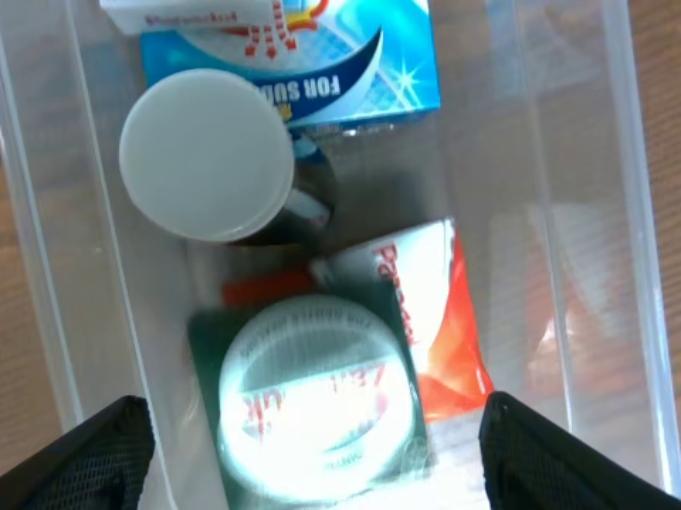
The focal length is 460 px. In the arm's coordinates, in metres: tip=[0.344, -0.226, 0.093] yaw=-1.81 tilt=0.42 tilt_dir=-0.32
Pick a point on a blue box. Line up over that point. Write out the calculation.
Blue box: at (339, 61)
Where the gripper would land: (296, 375)
Error right in the picture ≈ 0.015 m
Error up in the picture ≈ 0.099 m
Picture right, in the arm's axes = (cos(yaw), sin(yaw)) = (cos(-1.81), sin(-1.81)) = (-0.237, -0.972)
Picture up, in the arm's axes = (-sin(yaw), cos(yaw)) = (0.972, -0.237)
Move = error right * picture right + error up * picture up = 0.015 * (-0.237, -0.972) + 0.099 * (0.972, -0.237) = (0.093, -0.038) m
New position = tip + move = (0.344, -0.226) + (0.093, -0.038) = (0.437, -0.264) m
Length of the move = sqrt(0.093^2 + (-0.038)^2) = 0.100 m
Already lined up (within 0.02 m)? 0.100 >= 0.02, so no
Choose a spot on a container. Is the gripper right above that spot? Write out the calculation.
Container: at (519, 162)
Where the gripper would land: (296, 375)
Error right in the picture ≈ 0.096 m
Error up in the picture ≈ 0.071 m
Picture right, in the arm's axes = (cos(yaw), sin(yaw)) = (cos(-1.81), sin(-1.81)) = (-0.237, -0.972)
Picture up, in the arm's axes = (-sin(yaw), cos(yaw)) = (0.972, -0.237)
Move = error right * picture right + error up * picture up = 0.096 * (-0.237, -0.972) + 0.071 * (0.972, -0.237) = (0.046, -0.110) m
New position = tip + move = (0.344, -0.226) + (0.046, -0.110) = (0.390, -0.336) m
Length of the move = sqrt(0.046^2 + (-0.110)^2) = 0.119 m
Lined up (within 0.02 m)? 0.119 >= 0.02, so no
